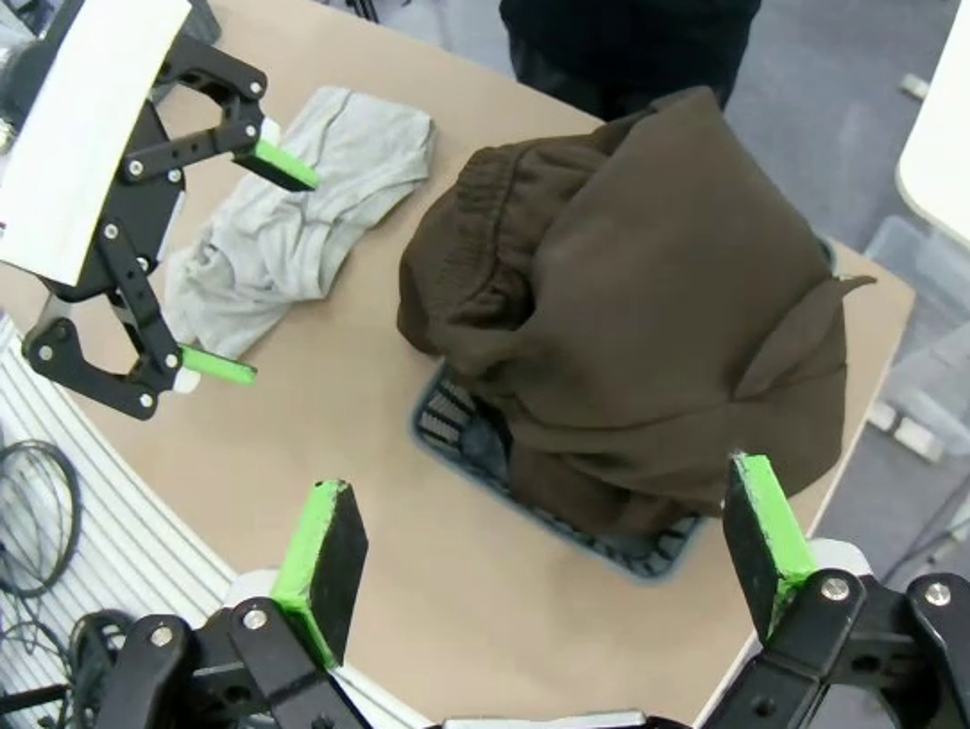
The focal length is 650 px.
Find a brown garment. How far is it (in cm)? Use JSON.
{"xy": [618, 283], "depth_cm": 35.5}
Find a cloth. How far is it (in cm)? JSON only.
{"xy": [272, 248], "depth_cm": 61.4}
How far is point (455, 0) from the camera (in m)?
1.894
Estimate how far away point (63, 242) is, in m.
0.112
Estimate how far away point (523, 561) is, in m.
0.542
